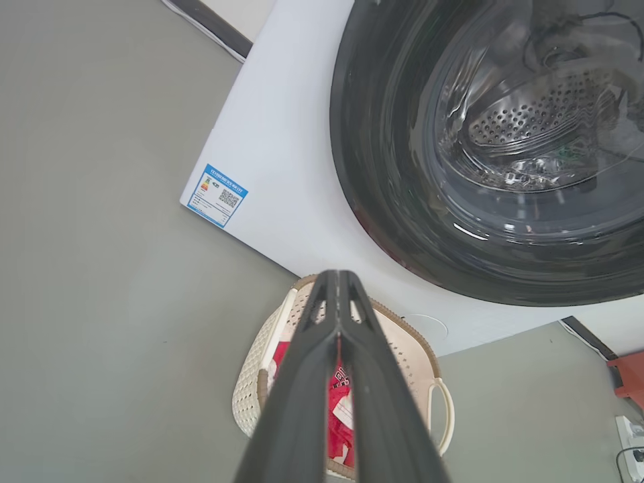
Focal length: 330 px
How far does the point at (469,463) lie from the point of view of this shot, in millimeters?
674

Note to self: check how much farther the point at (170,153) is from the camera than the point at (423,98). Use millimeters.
249

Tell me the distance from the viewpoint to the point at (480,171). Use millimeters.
437

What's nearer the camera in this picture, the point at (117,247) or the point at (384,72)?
point at (384,72)

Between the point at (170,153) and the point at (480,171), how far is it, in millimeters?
531

